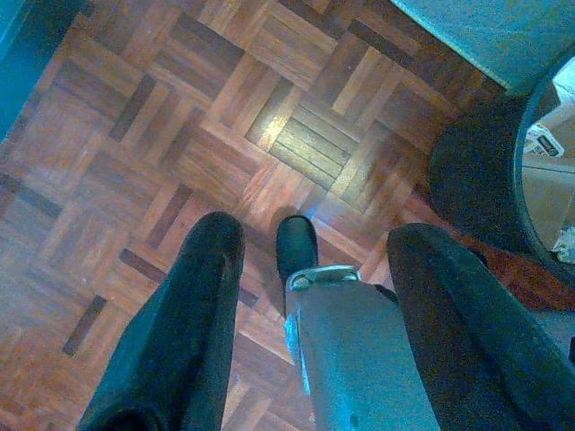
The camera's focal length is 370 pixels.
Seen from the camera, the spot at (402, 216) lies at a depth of sixty-six centimetres.
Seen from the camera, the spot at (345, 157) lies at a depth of sixty-five centimetres.
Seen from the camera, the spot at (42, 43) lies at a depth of fifty-nine centimetres.
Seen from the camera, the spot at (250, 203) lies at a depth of sixty-five centimetres.
